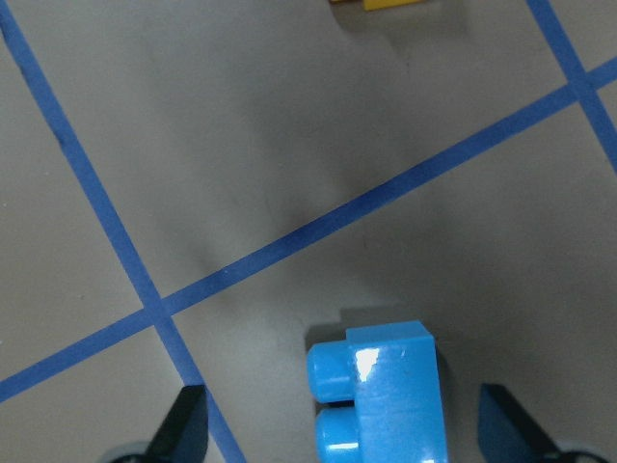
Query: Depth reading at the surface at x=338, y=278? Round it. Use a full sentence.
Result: Measured from the camera, the surface at x=338, y=278 is 22cm away.
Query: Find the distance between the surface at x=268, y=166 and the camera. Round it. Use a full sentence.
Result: The surface at x=268, y=166 lies at roughly 22cm from the camera.
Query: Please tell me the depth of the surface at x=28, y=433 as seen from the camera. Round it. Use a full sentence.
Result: From where the picture was taken, the surface at x=28, y=433 is about 23cm away.
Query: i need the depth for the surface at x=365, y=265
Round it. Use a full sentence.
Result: The surface at x=365, y=265 is at a depth of 22cm.
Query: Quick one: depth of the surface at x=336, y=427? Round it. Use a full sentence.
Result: Along the camera's viewing axis, the surface at x=336, y=427 is 20cm out.
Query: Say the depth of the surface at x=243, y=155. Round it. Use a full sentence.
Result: The z-distance from the camera to the surface at x=243, y=155 is 22cm.
